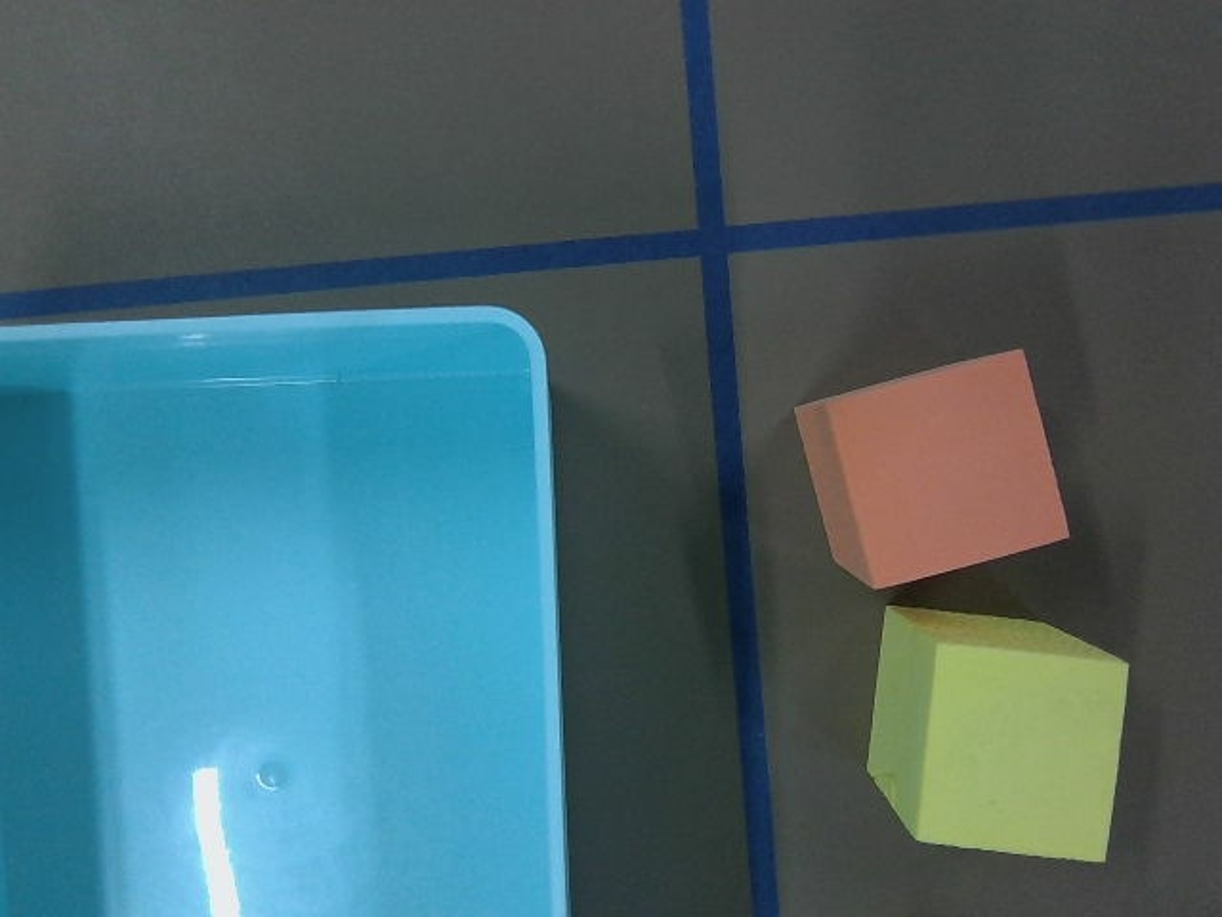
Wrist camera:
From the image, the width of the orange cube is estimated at 0.074 metres.
